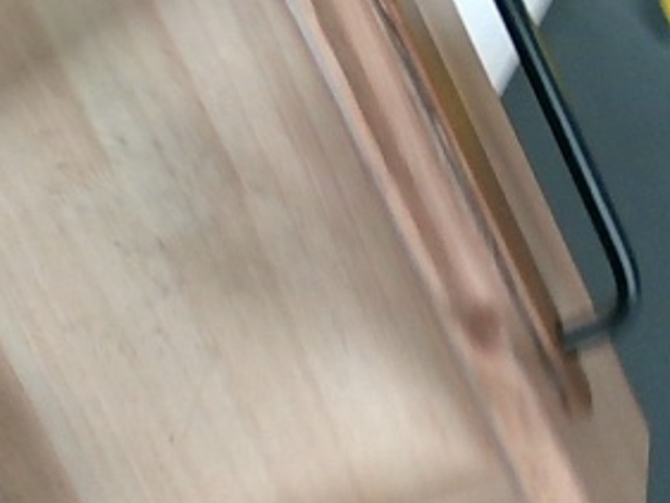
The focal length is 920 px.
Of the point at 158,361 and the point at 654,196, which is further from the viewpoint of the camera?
the point at 654,196

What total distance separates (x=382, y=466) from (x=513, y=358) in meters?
0.108

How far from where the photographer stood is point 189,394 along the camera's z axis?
0.348 meters

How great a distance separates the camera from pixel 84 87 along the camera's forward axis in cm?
33.1

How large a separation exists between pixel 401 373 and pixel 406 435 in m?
0.023

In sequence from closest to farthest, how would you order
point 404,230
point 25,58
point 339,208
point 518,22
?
point 404,230
point 518,22
point 339,208
point 25,58

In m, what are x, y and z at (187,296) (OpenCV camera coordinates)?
(-0.054, 0.017, 0.339)

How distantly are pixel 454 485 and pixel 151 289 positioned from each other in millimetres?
132

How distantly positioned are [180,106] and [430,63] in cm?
9.4

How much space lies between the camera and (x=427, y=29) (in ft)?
0.956

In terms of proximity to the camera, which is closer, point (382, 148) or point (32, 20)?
point (382, 148)

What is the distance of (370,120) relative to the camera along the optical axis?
22.9cm

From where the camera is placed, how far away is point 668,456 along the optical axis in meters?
0.545

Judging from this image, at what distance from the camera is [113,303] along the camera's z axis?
34.9 centimetres

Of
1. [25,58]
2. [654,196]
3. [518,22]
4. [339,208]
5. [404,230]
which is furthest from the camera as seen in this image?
[654,196]

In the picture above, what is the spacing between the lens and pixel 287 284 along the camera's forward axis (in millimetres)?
326

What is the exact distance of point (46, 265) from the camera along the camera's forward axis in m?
0.354

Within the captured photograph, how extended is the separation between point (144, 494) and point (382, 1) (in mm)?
220

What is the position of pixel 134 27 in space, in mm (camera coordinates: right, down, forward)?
(-68, -75, 318)

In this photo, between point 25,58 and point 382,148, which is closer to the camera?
point 382,148

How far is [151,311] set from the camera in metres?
0.345

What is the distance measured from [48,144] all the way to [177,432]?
11.8cm

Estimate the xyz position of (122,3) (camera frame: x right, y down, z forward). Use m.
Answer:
(-0.071, -0.083, 0.317)
